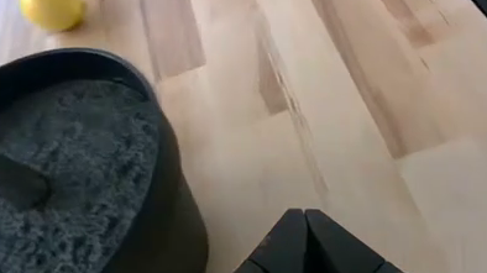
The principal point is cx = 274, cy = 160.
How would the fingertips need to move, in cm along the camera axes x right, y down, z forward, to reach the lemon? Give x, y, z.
(-18.8, -14.7, 20.9)
